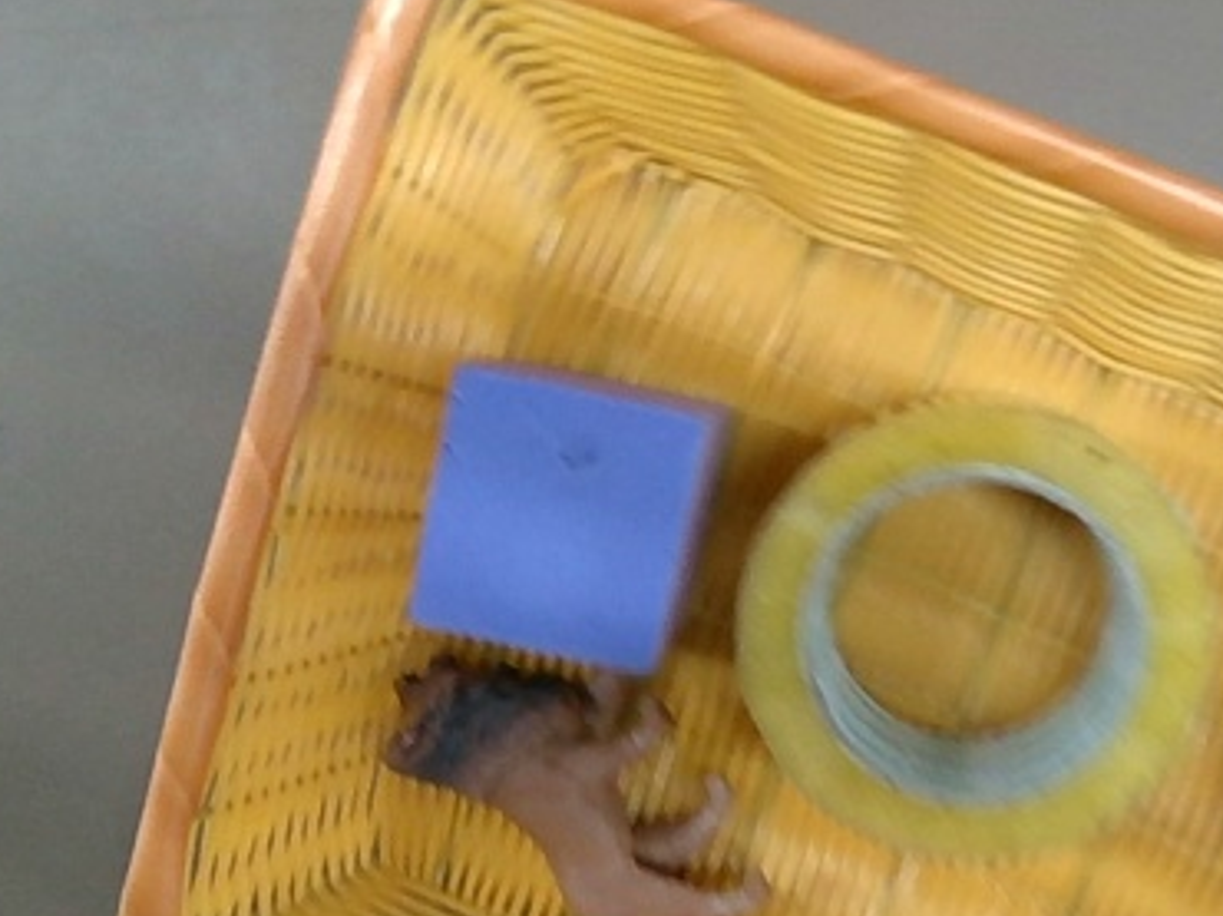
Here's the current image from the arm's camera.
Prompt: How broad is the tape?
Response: 11.0 centimeters

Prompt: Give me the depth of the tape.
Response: 31.2 centimeters

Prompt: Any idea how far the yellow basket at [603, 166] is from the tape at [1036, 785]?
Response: 19.1 centimeters

